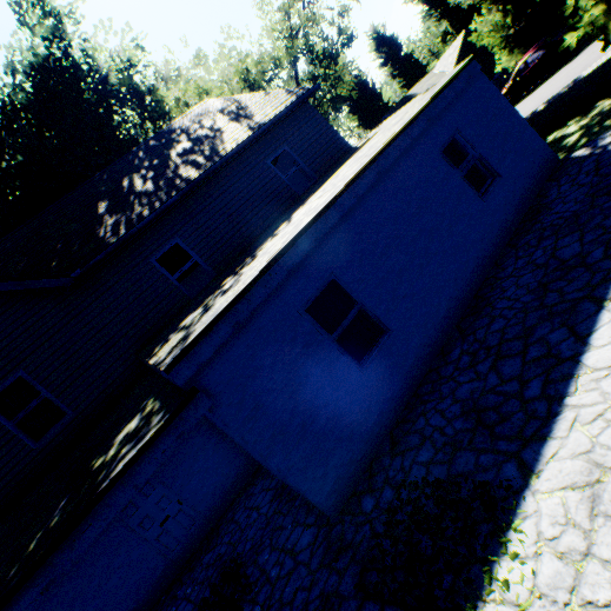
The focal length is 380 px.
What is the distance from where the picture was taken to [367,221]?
7213 millimetres

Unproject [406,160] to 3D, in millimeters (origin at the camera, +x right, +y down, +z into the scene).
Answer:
(2140, -3062, 7876)

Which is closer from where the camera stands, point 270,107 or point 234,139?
point 234,139

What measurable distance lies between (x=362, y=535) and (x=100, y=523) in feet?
11.0

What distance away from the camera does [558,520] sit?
327 cm

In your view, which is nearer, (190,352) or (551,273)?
(190,352)

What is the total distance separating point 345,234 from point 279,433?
367 cm

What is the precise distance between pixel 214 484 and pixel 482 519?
7.77 meters

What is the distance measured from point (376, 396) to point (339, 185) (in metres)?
4.12

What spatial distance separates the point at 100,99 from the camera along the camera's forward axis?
20977 millimetres

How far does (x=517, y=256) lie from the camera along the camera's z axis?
7.52m

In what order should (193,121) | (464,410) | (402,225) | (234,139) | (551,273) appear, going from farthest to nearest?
(193,121)
(234,139)
(402,225)
(551,273)
(464,410)

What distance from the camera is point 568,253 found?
20.2ft

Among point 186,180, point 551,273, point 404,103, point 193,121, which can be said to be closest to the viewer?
point 551,273

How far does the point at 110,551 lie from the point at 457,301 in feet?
31.7

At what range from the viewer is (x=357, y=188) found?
23.7 feet

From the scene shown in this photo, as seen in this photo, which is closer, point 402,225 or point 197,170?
point 402,225

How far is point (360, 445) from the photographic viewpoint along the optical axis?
6.22 m

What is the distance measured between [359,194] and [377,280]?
1.71m

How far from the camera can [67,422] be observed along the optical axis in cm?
915

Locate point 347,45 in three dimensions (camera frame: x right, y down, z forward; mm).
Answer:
(2276, -13919, 19892)

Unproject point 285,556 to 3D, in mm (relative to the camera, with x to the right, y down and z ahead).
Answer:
(-320, 4060, 6176)

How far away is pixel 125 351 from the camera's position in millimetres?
9879
